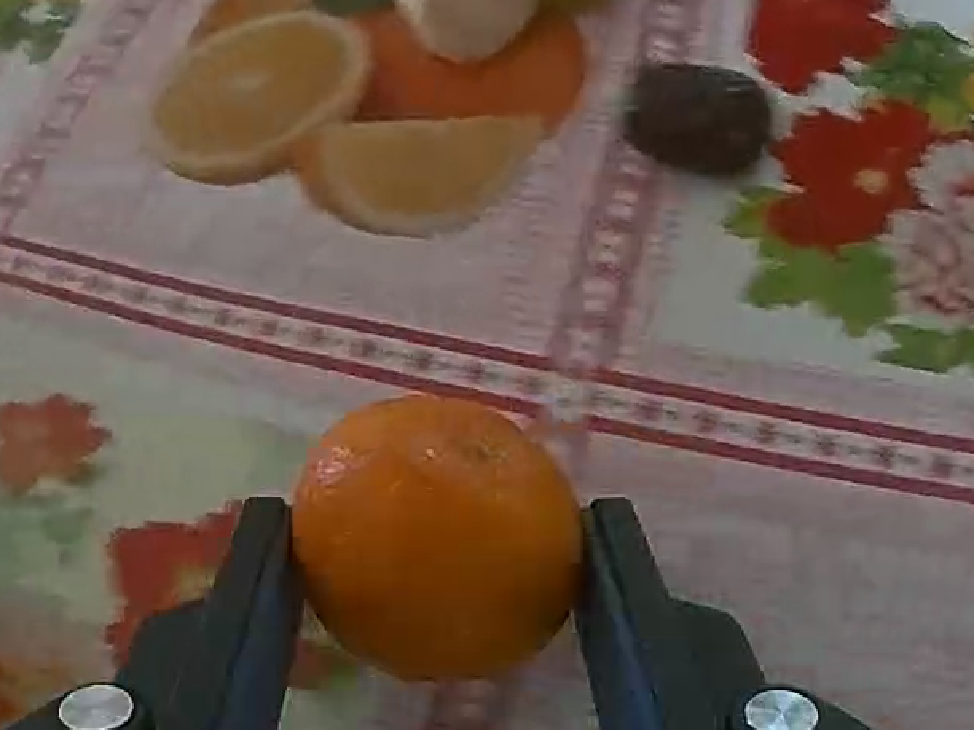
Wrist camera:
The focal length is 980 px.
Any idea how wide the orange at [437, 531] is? 34 mm
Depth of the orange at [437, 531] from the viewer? 106 mm
